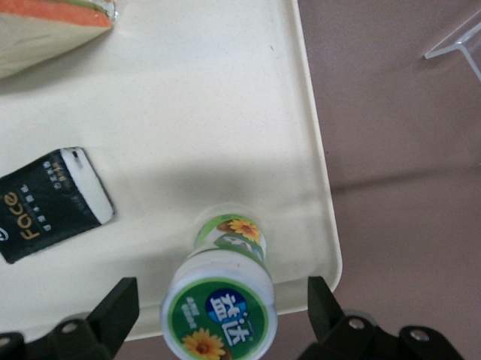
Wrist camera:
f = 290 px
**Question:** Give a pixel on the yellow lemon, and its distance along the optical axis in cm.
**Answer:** No yellow lemon in view.

